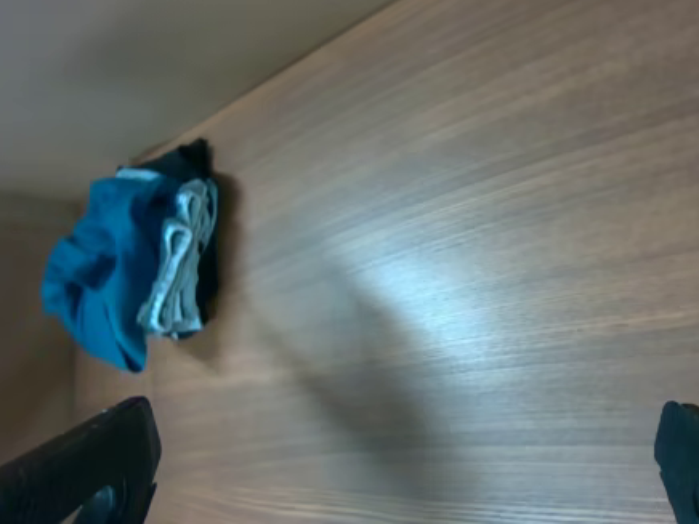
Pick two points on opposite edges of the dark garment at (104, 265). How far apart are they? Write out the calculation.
Actual span ≈ 22.2 cm
Endpoints: (88, 351), (122, 179)
Apparent span = √((122 − 88)² + (351 − 179)²) = 175 px
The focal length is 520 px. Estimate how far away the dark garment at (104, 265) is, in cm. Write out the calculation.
Depth = focal length × actual span ÷ apparent span = 520 × 22.2 ÷ 175 = 66.0 cm
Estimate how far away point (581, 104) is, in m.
0.438
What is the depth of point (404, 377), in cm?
50.2
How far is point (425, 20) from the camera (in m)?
0.543
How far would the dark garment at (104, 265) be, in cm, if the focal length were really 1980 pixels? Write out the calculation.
Depth = focal length × actual span ÷ apparent span = 1980 × 22.2 ÷ 175 = 251.2 cm
